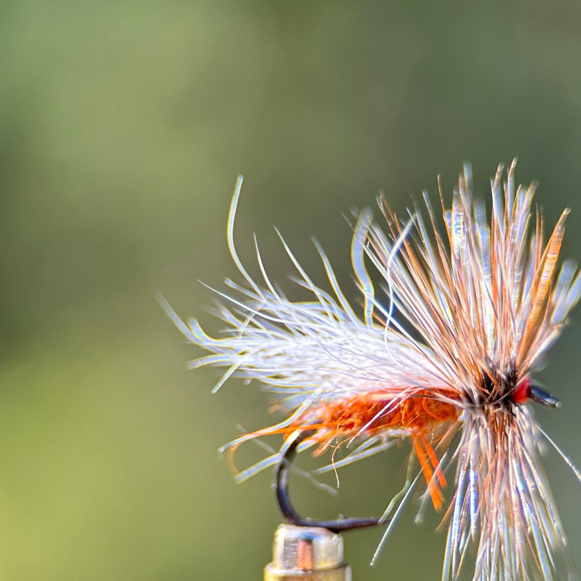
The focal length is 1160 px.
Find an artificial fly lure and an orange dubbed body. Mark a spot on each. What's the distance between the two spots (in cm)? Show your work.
Artificial fly lure: at (423, 369), depth ≈ 5.2 cm
Orange dubbed body: at (382, 418), depth ≈ 5.1 cm
Offset across the image ≈ 0.3 cm
Depth offset = 5.2 − 5.1 = 0.1 cm
Distance = √(offset across the image² + depth offset²) = √(0.3² + 0.1²) = 0.3 cm
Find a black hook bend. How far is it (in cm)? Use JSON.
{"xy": [287, 503], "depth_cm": 5.0}
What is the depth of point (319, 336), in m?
0.054
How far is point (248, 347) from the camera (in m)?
0.054
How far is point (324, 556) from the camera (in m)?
0.046
